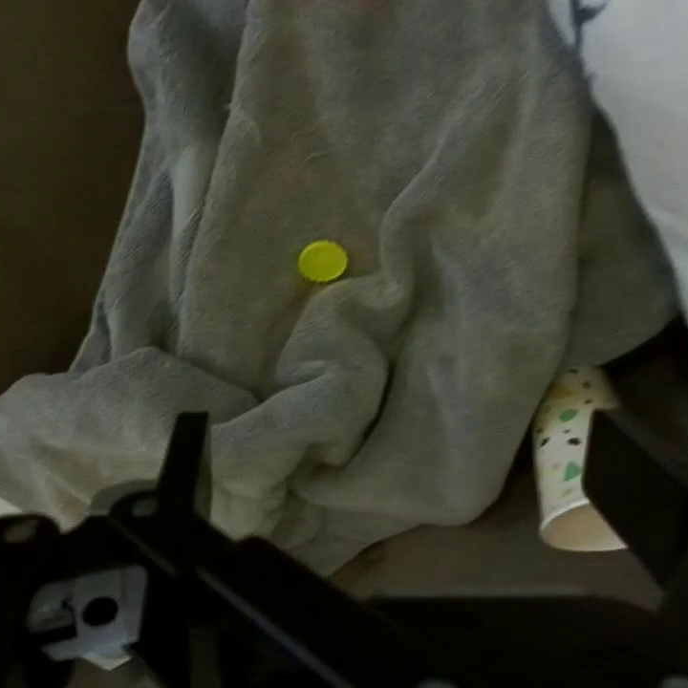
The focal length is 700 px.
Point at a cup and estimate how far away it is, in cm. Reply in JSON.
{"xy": [560, 448], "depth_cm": 46.1}
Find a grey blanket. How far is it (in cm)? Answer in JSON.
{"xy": [467, 286], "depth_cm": 44.4}
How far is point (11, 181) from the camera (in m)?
0.479
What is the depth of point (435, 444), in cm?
48.8
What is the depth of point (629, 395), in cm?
52.0
